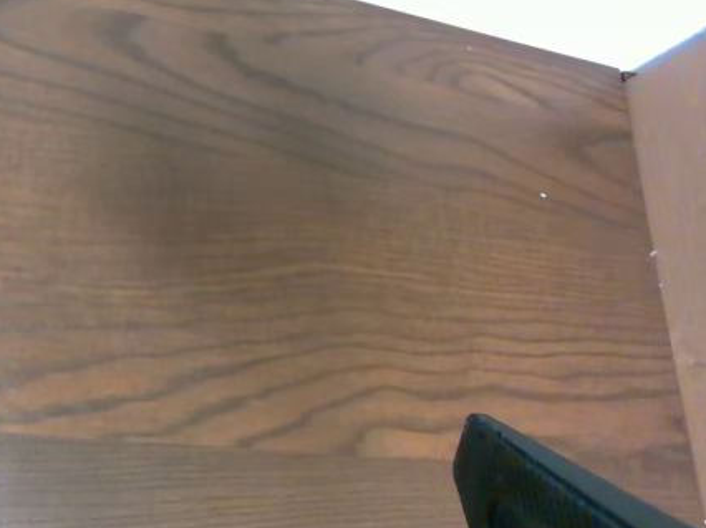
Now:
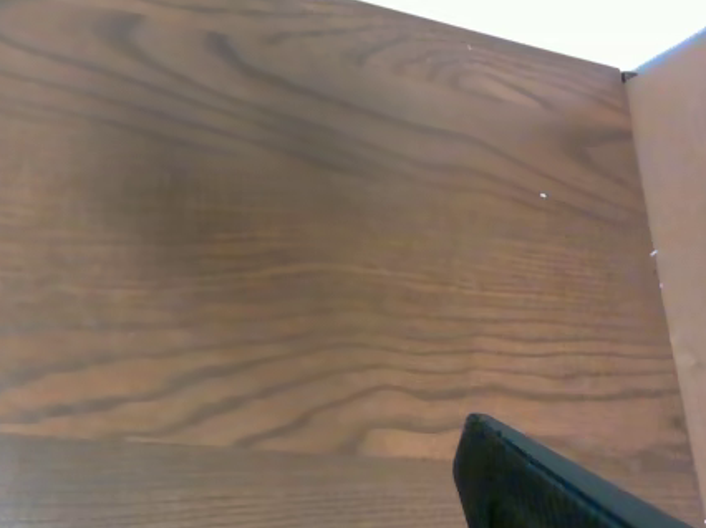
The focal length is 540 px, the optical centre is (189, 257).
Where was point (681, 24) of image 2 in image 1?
[680, 24]
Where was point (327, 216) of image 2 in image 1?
[327, 216]
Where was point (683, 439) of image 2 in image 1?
[683, 439]
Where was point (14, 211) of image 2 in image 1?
[14, 210]
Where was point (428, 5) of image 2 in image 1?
[427, 6]
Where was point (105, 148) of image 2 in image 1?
[105, 148]
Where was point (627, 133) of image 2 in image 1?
[626, 133]
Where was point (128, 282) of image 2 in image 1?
[128, 282]
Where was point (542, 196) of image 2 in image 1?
[542, 196]
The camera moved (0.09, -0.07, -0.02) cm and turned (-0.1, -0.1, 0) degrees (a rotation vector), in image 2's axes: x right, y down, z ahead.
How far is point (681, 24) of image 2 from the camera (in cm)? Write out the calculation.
Match in image 1: (680, 24)
Lens distortion: small
Without the rotation = (680, 24) rotated by (0.1, 0.1, 0) degrees = (682, 23)
Parallax in x = 682 - 681 = 1 px, too small to triangulate
Estimated depth ≈ 44.8 cm
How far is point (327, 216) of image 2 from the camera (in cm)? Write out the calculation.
Match in image 1: (327, 216)
Lens distortion: small
Without the rotation = (327, 216) rotated by (0.1, 0.1, 0) degrees = (328, 215)
Parallax in x = 328 - 327 = 1 px, too small to triangulate
Estimated depth ≈ 37.8 cm
